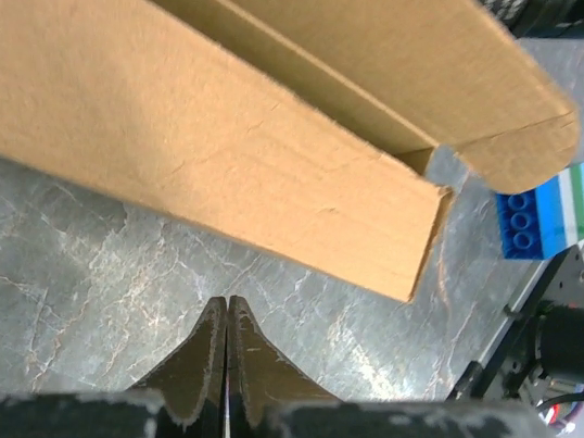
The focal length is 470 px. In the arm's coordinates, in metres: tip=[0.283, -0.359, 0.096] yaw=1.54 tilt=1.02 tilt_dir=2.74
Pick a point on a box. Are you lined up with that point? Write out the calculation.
Box: at (250, 107)
Going straight down, the gripper lands at: (137, 293)
Offset right in the picture ≈ 0.002 m
Offset up in the picture ≈ 0.061 m
Picture right, in the arm's axes = (cos(yaw), sin(yaw)) = (cos(1.54), sin(1.54)) = (0.031, 1.000)
Picture up, in the arm's axes = (-sin(yaw), cos(yaw)) = (-1.000, 0.031)
Move = offset right × picture right + offset up × picture up = 0.002 × (0.031, 1.000) + 0.061 × (-1.000, 0.031) = (-0.061, 0.004) m
New position = tip + move = (0.283, -0.359) + (-0.061, 0.004) = (0.222, -0.355) m
Length of the move = √((-0.061)² + 0.004²) = 0.061 m
Lined up (within 0.02 m)? 0.061 ≥ 0.02, so no
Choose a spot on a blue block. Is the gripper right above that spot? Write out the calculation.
Blue block: at (546, 215)
Going straight down, the gripper lands at: (137, 293)
Offset right in the picture ≈ 0.320 m
Offset up in the picture ≈ 0.048 m
Picture right, in the arm's axes = (cos(yaw), sin(yaw)) = (cos(1.54), sin(1.54)) = (0.031, 1.000)
Picture up, in the arm's axes = (-sin(yaw), cos(yaw)) = (-1.000, 0.031)
Move = offset right × picture right + offset up × picture up = 0.320 × (0.031, 1.000) + 0.048 × (-1.000, 0.031) = (-0.038, 0.321) m
New position = tip + move = (0.283, -0.359) + (-0.038, 0.321) = (0.245, -0.038) m
Length of the move = √((-0.038)² + 0.321²) = 0.323 m
Lined up (within 0.02 m)? 0.323 ≥ 0.02, so no
